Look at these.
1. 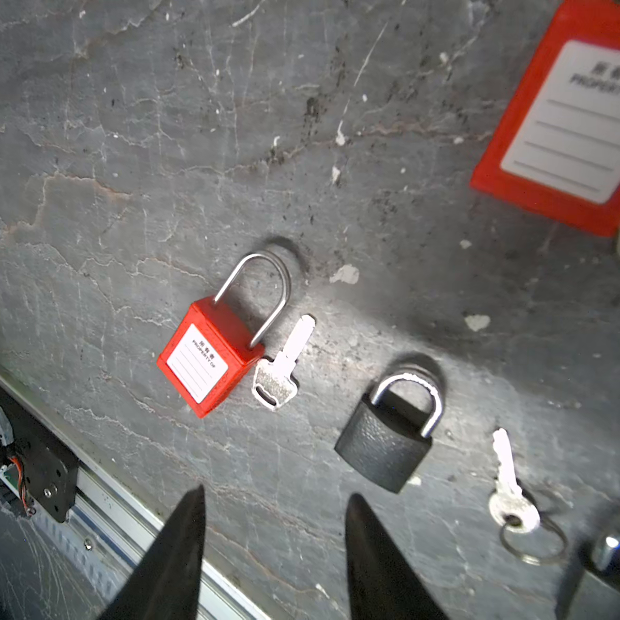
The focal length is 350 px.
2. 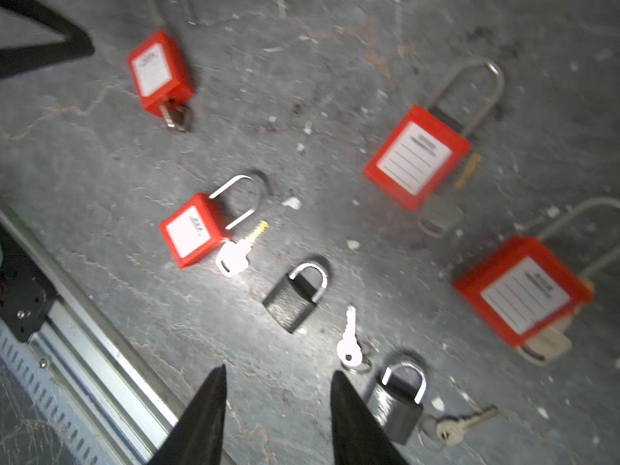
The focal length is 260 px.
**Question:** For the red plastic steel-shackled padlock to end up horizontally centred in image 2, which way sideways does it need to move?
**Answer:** left

